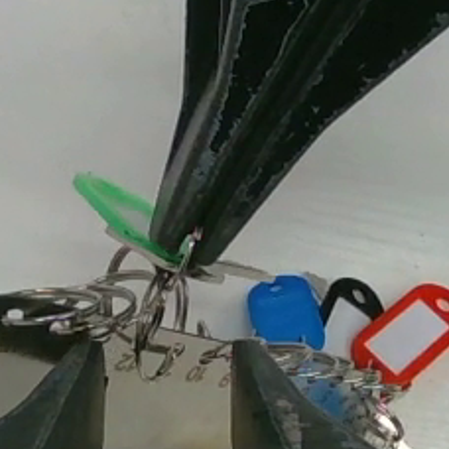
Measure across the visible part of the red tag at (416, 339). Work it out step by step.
Real size ~ 2.2 cm
Edge pixels: (388, 309), (435, 359)
Apparent size = sqrt((435 - 388)**2 + (359 - 309)**2) = 69 px
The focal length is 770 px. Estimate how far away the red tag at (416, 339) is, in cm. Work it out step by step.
Depth = focal length * real size / apparent size = 770 * 2.2 / 69 = 24.6 cm
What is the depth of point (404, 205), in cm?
28.2
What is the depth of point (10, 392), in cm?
15.0
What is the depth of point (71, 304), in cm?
14.6
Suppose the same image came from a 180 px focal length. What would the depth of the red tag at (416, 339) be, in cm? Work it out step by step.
Depth = focal length * real size / apparent size = 180 * 2.2 / 69 = 5.7 cm
